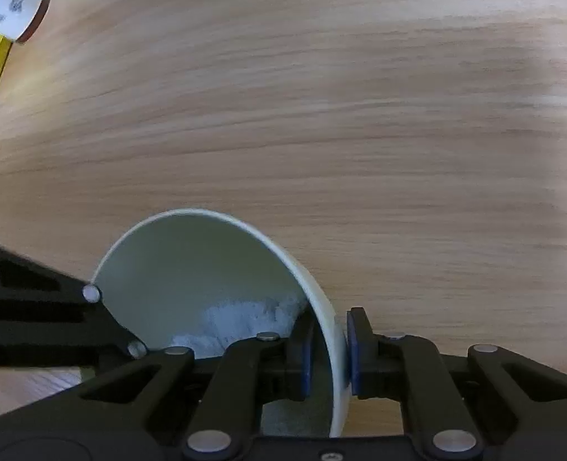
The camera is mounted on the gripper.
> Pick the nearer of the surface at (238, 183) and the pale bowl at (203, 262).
It's the pale bowl at (203, 262).
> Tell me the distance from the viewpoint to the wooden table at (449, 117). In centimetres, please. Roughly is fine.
Approximately 17 centimetres.
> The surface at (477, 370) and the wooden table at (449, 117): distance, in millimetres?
approx 129 millimetres
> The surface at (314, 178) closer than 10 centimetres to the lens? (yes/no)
no
